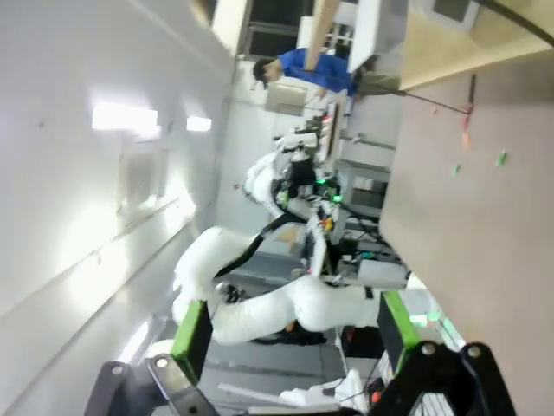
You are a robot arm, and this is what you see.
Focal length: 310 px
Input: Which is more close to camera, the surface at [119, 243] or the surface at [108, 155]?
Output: surface at [108, 155]
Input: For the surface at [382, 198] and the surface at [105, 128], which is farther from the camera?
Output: surface at [382, 198]
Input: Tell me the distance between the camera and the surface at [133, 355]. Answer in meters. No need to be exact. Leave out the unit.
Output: 3.0
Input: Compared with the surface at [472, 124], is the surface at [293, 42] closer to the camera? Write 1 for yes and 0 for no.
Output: 0
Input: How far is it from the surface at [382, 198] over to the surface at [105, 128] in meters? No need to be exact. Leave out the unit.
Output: 2.5
